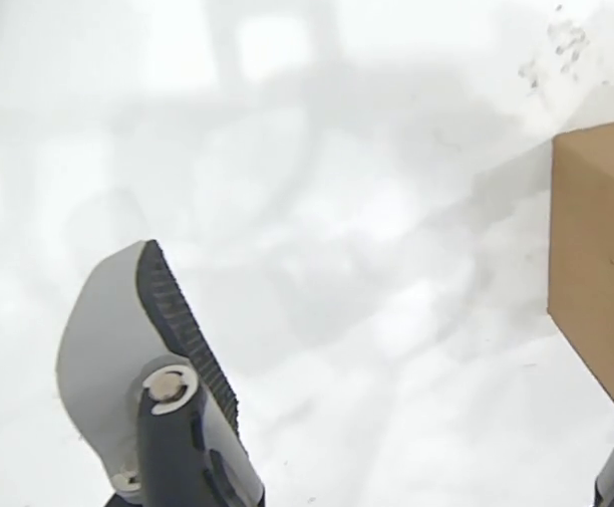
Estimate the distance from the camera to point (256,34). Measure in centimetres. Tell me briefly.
Roughly 13.1cm from the viewpoint.
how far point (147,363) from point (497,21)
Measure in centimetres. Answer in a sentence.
I'd say 12.4cm.
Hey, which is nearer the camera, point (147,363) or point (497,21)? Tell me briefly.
Looks like point (147,363).
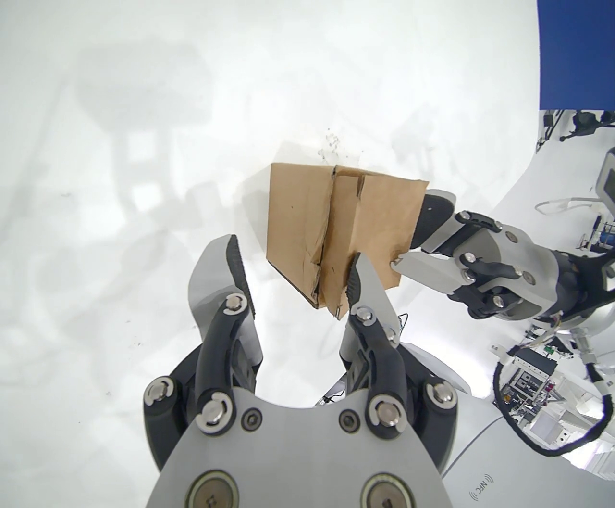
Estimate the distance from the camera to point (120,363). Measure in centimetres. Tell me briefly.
Roughly 17.7cm from the viewpoint.
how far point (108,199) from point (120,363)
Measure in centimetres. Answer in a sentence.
I'd say 13.0cm.
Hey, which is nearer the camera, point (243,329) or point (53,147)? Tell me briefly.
Looks like point (243,329).
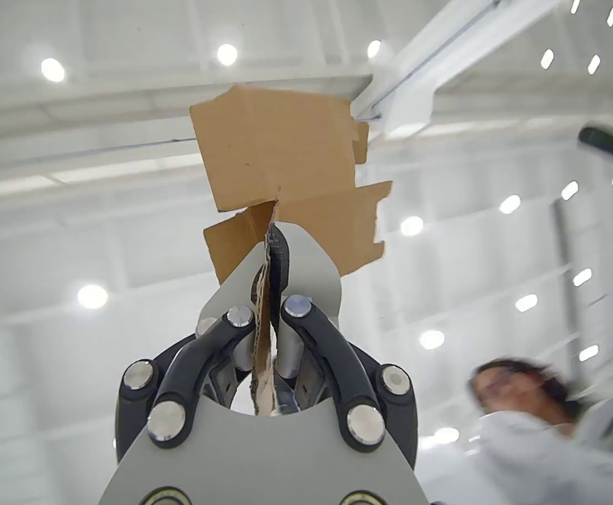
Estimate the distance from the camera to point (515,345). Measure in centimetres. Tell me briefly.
Roughly 394.3cm from the viewpoint.
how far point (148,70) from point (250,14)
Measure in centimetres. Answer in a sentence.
I'd say 138.7cm.
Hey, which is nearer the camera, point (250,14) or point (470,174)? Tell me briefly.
Looks like point (250,14).
